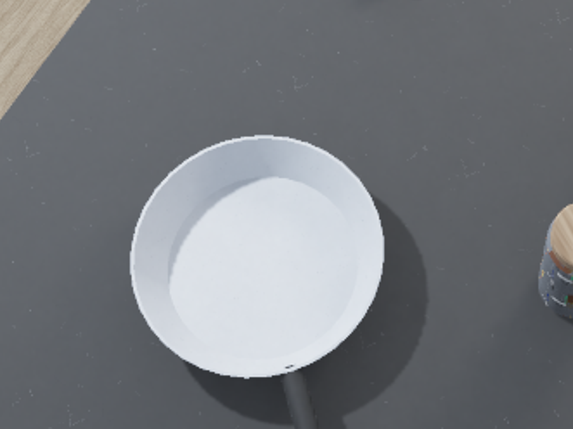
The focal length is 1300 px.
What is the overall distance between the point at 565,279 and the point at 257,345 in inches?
11.95

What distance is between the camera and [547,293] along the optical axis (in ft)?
3.90

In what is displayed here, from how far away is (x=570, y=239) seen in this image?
1093 millimetres

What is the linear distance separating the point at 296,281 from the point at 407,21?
11.98 inches

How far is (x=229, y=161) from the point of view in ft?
4.22

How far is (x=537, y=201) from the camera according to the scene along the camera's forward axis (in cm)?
126.3

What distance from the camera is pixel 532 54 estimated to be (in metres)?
1.32

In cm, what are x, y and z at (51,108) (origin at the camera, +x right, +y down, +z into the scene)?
(-24.4, -11.1, 136.2)

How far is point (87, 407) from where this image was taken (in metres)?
1.25

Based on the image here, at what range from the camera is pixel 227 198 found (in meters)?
1.30

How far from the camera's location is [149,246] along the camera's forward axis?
1.26 metres

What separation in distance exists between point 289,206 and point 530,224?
0.777ft

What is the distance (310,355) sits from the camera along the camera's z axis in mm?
1202

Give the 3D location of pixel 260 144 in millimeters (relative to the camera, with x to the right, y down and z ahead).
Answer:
(-25, -69, 1276)

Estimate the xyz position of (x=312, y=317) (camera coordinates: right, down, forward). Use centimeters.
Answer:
(2.5, 9.8, 124.5)
